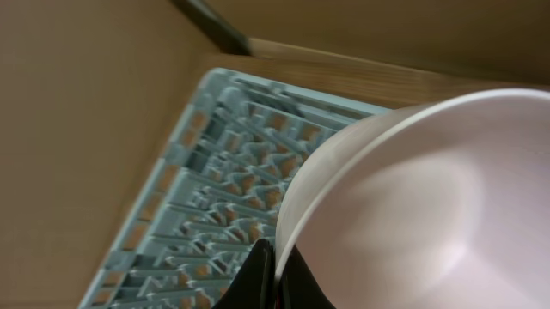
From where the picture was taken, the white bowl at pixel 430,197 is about 13.4cm away.
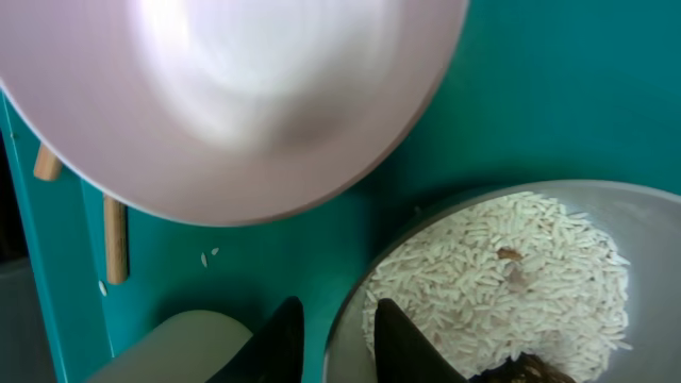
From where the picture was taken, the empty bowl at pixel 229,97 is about 12.3cm away.
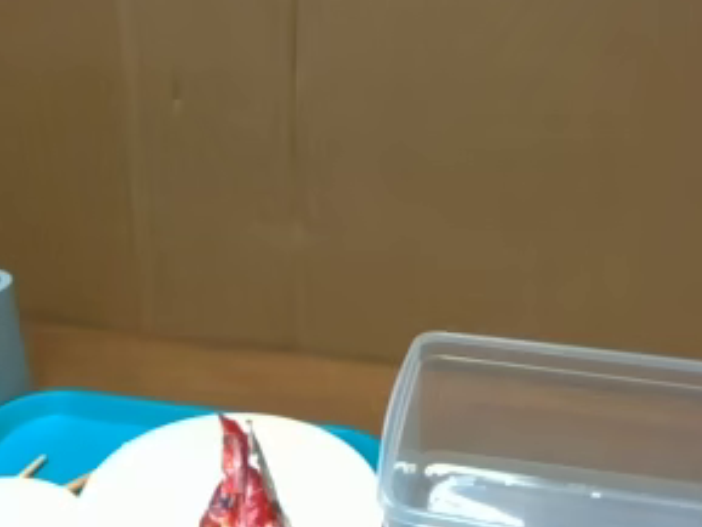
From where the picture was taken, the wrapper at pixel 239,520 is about 44.9cm away.
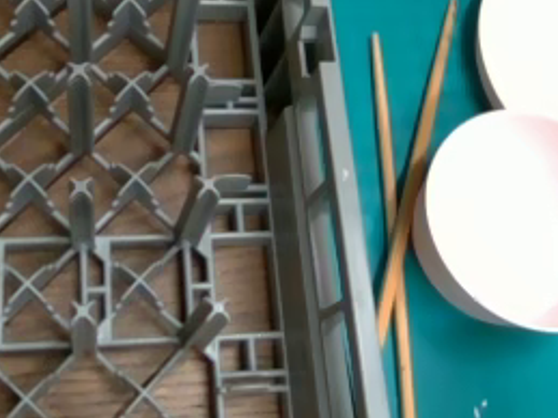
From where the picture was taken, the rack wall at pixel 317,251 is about 32.1cm away.
